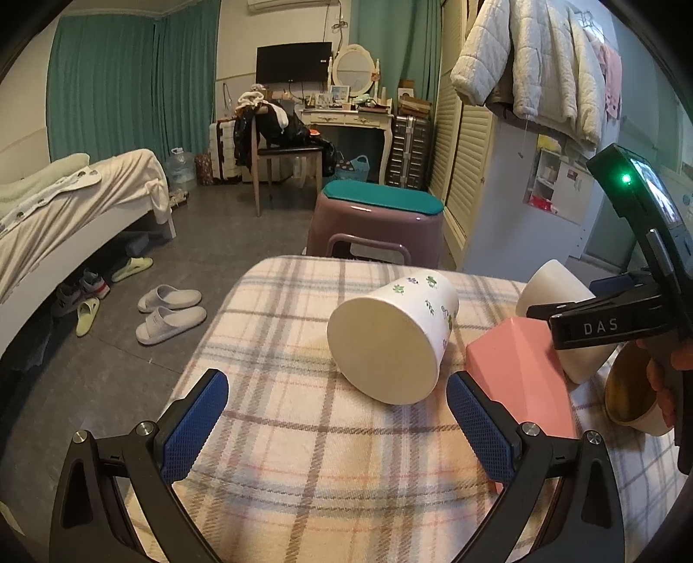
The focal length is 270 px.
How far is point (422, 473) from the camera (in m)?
0.121
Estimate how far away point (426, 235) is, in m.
0.573
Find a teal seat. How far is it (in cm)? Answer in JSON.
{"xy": [350, 190], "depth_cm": 64.2}
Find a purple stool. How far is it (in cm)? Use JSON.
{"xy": [352, 211], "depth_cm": 57.7}
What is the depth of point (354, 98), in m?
1.823
